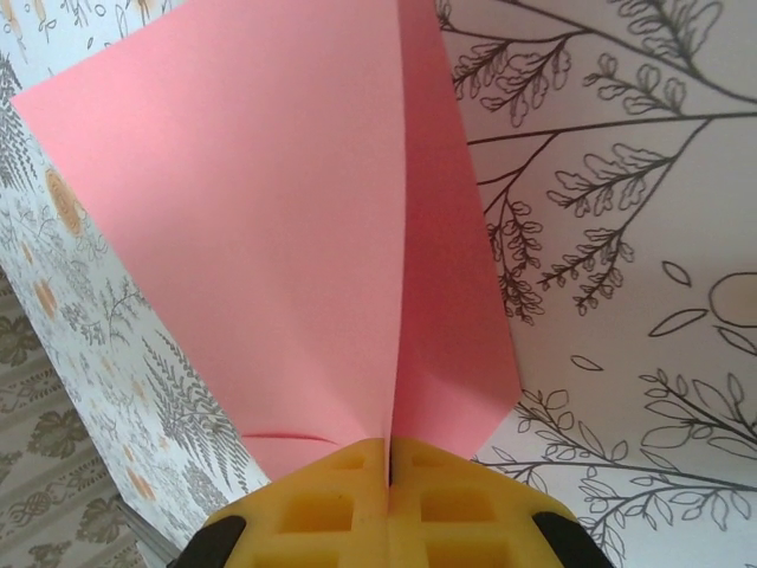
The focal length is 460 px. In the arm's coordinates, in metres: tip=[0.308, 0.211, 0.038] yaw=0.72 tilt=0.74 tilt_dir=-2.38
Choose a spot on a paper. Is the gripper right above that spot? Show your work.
Paper: pixel (273, 237)
Going straight down, the gripper lands at: (455, 399)
Error right in the image ≈ -0.059 m
Error up in the image ≈ 0.028 m
Image right, in the arm's axes = (cos(yaw), sin(yaw)) = (cos(0.72), sin(0.72)) = (0.752, 0.659)
Image up, in the arm's axes = (-sin(yaw), cos(yaw)) = (-0.659, 0.752)
Move = error right * image right + error up * image up = -0.059 * (0.752, 0.659) + 0.028 * (-0.659, 0.752) = (-0.063, -0.018) m
Target = tip + move = (0.308, 0.211) + (-0.063, -0.018) = (0.245, 0.193) m
Length of the move = sqrt((-0.063)^2 + (-0.018)^2) = 0.066 m
Lined up (within 0.02 m)? 0.066 >= 0.02, so no
